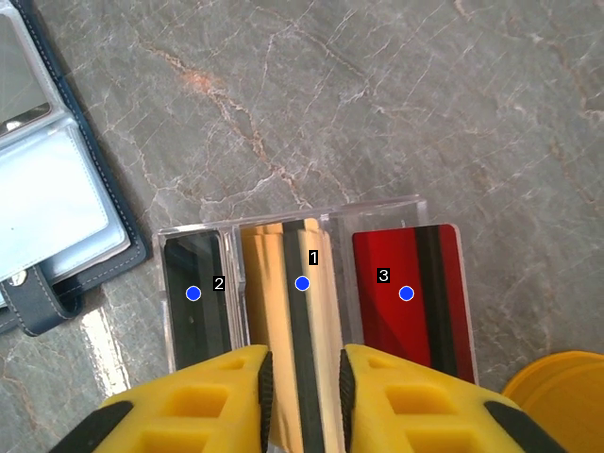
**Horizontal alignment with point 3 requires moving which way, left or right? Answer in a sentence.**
To reach point 3, the hand has to go right.

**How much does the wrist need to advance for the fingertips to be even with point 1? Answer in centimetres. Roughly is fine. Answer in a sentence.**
Only counting the approach direction, point 1 is forward of the fingertip plane by 4 cm.

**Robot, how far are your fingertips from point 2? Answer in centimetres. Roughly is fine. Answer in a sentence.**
Measured from the fingertips, point 2 is 6 cm away.

